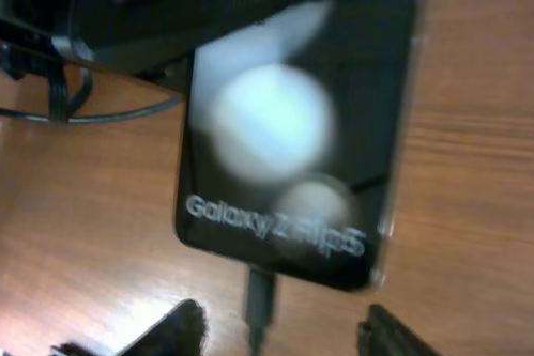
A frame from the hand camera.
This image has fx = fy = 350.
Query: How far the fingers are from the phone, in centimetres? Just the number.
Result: 5.3
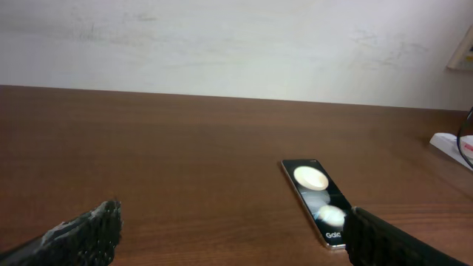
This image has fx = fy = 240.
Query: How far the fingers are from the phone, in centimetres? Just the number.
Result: 28.9
